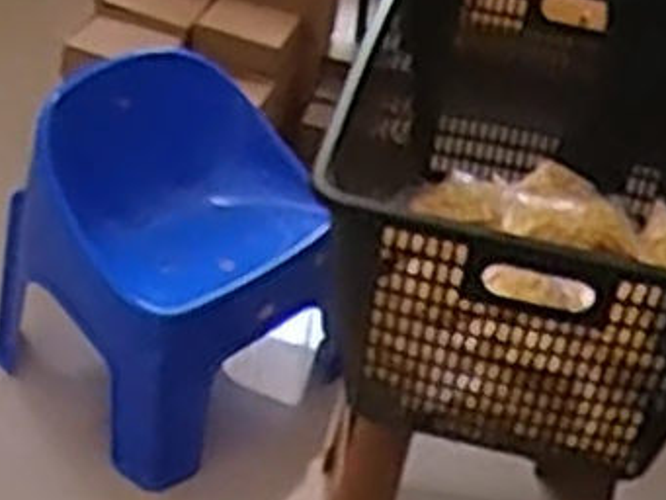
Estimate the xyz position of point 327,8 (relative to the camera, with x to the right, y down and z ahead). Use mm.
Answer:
(-10, -423, 2340)

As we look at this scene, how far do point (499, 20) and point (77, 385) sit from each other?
893mm

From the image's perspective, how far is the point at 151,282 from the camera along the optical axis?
1691 millimetres

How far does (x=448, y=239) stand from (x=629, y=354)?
0.627ft

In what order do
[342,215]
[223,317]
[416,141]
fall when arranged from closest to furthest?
[342,215] < [416,141] < [223,317]

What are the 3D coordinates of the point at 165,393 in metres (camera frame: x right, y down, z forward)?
(-0.225, 0.192, 1.812)

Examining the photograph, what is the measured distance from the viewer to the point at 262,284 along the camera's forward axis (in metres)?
1.804

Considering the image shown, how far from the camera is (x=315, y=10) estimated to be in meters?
2.311

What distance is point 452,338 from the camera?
1237 mm

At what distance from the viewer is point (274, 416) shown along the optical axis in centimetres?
226.9

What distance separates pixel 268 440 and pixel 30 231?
0.620m

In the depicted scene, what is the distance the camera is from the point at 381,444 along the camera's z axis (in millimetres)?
1443

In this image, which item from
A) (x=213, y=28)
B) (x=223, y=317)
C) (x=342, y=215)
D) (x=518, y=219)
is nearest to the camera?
(x=342, y=215)

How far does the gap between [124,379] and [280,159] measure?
1.223 ft

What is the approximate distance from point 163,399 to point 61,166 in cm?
33.9

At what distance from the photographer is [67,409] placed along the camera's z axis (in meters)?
2.054

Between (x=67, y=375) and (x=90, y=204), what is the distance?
1.009 ft

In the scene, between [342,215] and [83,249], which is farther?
[83,249]

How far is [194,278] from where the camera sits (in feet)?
5.704

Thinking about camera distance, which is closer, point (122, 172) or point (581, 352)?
point (581, 352)

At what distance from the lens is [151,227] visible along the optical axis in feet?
5.957

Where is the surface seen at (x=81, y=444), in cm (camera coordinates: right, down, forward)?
(-39.7, 30.6, 213.6)
